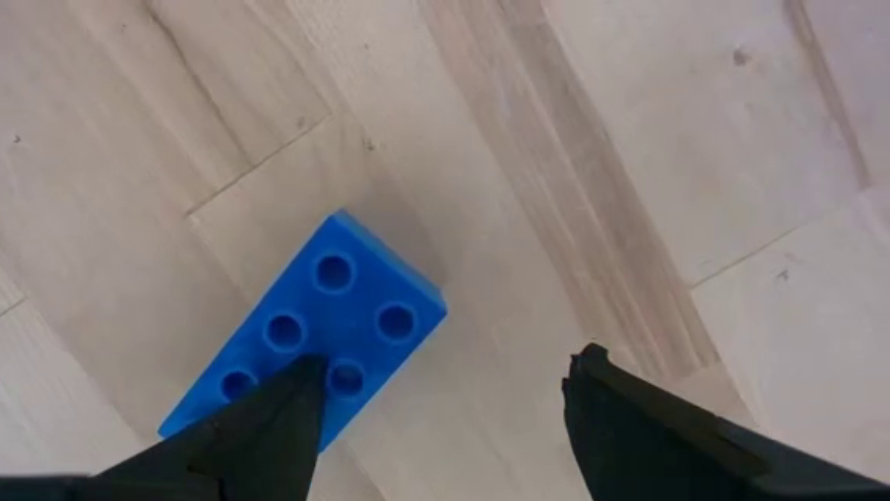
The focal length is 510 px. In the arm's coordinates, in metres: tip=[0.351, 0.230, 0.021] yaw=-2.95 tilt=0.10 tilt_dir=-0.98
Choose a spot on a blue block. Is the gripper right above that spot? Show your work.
Blue block: pixel (350, 308)
Going straight down, the gripper lands at: (438, 346)
Gap right in the picture ≈ -0.019 m
Gap up in the picture ≈ 0.015 m
Picture right, in the arm's axes = (cos(yaw), sin(yaw)) = (cos(-2.95), sin(-2.95)) = (-0.982, -0.190)
Picture up, in the arm's axes = (-sin(yaw), cos(yaw)) = (0.190, -0.982)
Move = gap right × picture right + gap up × picture up = -0.019 × (-0.982, -0.190) + 0.015 × (0.190, -0.982) = (0.022, -0.011) m
Target = tip + move = (0.351, 0.230) + (0.022, -0.011) = (0.373, 0.219) m
Length of the move = √(0.022² + (-0.011)²) = 0.025 m
Lined up (within 0.02 m)? 0.025 ≥ 0.02, so no
